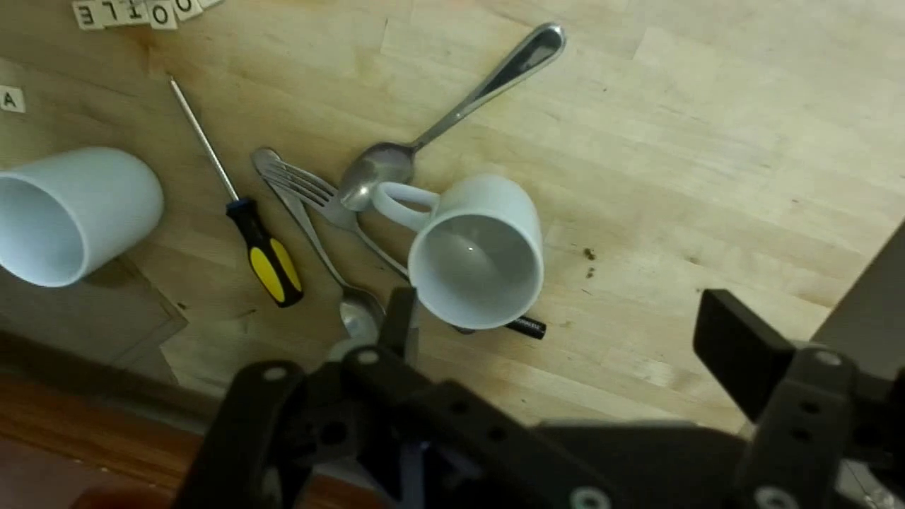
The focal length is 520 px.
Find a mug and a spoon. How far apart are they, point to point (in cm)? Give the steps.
Mug: at (476, 253), depth ≈ 37.2 cm
Spoon: at (384, 163), depth ≈ 37.1 cm
Difference in the image plane ≈ 9.2 cm
Depth difference = 37.2 - 37.1 = 0.1 cm
Distance = √(difference in the image plane² + depth difference²) = √(9.2² + 0.1²) = 9.2 cm
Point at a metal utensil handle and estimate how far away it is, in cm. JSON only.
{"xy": [539, 50], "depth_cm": 34.3}
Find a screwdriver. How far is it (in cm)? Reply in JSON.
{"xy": [269, 256], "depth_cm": 41.9}
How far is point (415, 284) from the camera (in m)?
0.318
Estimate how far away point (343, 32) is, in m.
0.356
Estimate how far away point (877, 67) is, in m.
0.324
